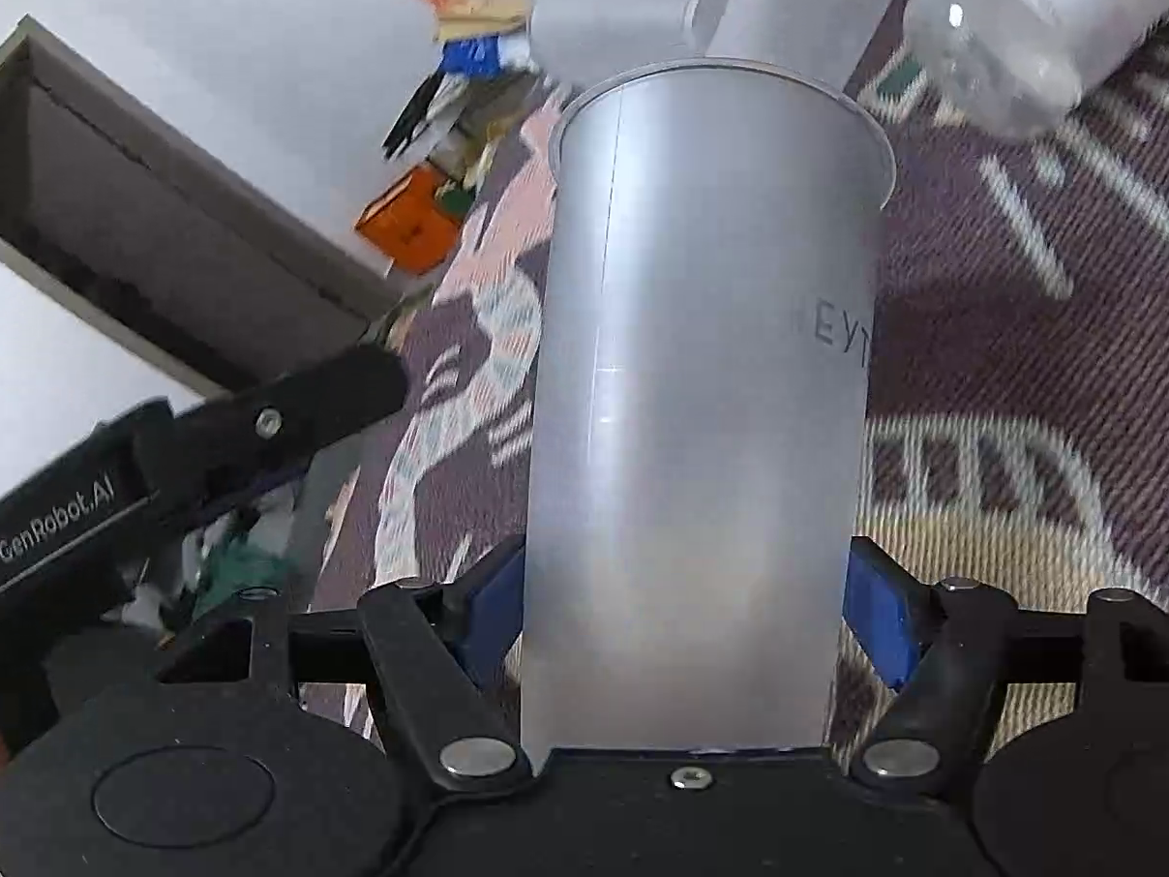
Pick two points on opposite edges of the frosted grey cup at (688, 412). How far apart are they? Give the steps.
Real span ≈ 5.7 cm
Edges: (535, 399), (864, 428)
Span in pixels = √((864 − 535)² + (428 − 399)²) = 330 px
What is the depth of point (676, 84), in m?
0.122
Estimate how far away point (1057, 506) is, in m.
0.151
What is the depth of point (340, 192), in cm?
244.2
